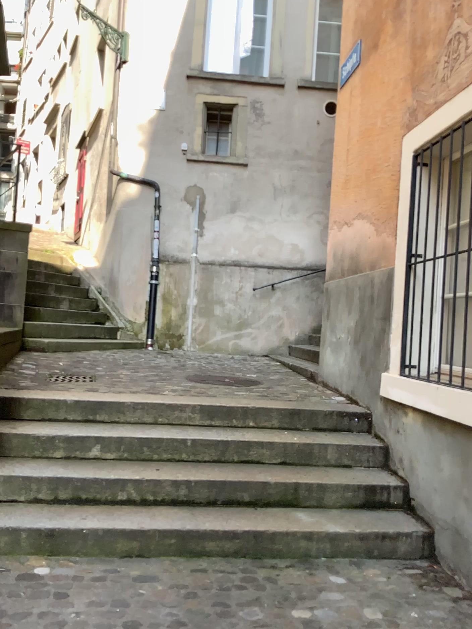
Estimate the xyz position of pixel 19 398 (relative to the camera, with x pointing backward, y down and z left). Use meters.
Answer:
(-3.53, 0.56, 1.43)

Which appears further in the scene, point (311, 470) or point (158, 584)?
point (311, 470)

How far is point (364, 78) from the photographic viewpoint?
4.34 m

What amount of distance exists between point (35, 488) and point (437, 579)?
6.88 ft

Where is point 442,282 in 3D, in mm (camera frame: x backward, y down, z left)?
(-3135, -187, -1216)

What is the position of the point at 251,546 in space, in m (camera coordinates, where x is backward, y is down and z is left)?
(-2.71, 1.18, -0.08)

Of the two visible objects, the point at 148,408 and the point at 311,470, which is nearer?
the point at 311,470

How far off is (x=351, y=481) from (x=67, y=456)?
1.68m

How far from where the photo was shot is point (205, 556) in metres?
2.60

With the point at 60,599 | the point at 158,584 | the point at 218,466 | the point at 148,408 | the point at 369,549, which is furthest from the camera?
the point at 148,408

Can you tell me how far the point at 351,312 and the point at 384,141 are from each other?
4.32 feet

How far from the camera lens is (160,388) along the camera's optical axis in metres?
4.05

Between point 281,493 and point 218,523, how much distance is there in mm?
476

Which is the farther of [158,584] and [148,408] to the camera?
[148,408]

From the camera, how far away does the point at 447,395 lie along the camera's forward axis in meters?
2.72

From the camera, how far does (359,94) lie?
4.47 metres

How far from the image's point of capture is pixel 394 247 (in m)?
3.55

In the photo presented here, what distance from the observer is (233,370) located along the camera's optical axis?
4773 mm

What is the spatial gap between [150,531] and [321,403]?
1.70 m

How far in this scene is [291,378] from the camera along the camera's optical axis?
4612 mm

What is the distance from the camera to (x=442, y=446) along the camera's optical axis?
2748 millimetres

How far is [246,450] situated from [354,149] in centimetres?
272

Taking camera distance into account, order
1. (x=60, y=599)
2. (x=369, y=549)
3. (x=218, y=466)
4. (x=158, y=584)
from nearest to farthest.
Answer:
(x=60, y=599)
(x=158, y=584)
(x=369, y=549)
(x=218, y=466)
